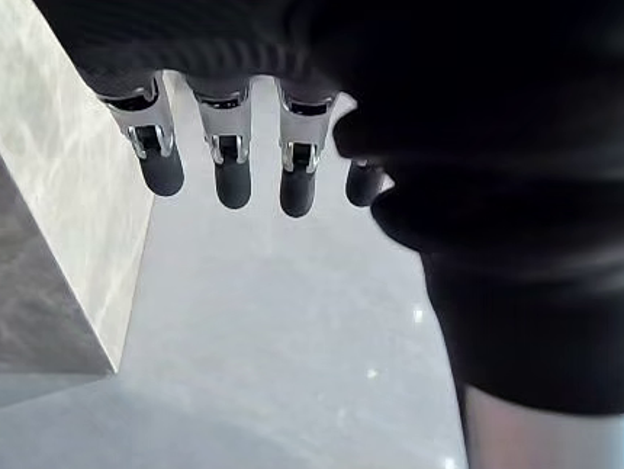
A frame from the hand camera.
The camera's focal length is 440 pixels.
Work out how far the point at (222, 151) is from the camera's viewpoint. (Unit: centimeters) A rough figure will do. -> 15 cm.
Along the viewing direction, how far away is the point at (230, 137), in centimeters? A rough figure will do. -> 14 cm.
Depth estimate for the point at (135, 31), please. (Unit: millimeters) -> 69 mm.
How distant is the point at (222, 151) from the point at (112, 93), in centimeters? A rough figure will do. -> 5 cm.
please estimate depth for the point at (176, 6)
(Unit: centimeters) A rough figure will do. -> 6 cm.
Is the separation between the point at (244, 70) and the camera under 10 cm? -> Yes.
